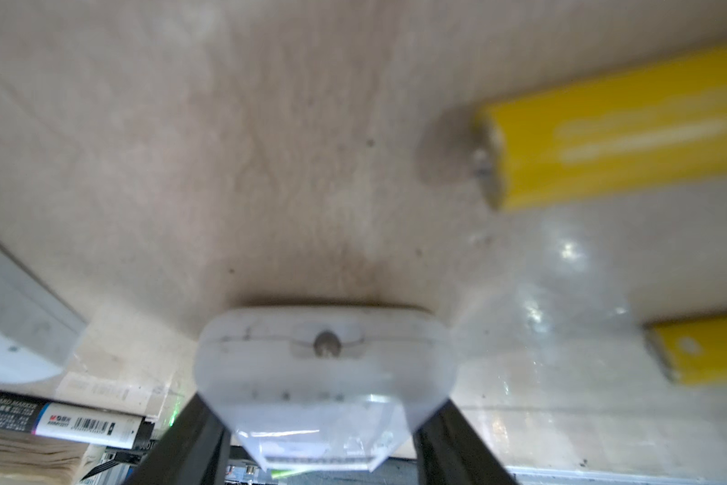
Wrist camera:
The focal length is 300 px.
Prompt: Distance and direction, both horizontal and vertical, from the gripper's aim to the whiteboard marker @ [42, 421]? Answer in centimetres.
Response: left by 16.2 centimetres, down by 9.9 centimetres

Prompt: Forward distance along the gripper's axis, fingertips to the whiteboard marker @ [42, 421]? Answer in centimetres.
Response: 4.9 centimetres

